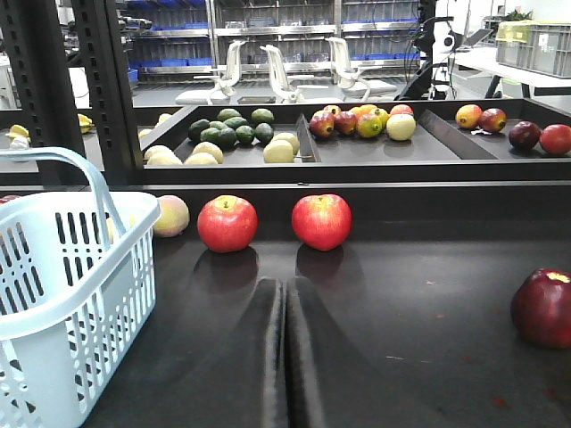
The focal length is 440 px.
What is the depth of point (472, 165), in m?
0.895
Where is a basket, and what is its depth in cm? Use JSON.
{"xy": [78, 287], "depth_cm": 36.8}
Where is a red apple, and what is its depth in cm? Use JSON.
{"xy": [227, 222], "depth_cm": 69.3}
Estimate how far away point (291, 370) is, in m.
0.100
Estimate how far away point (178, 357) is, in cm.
50.9
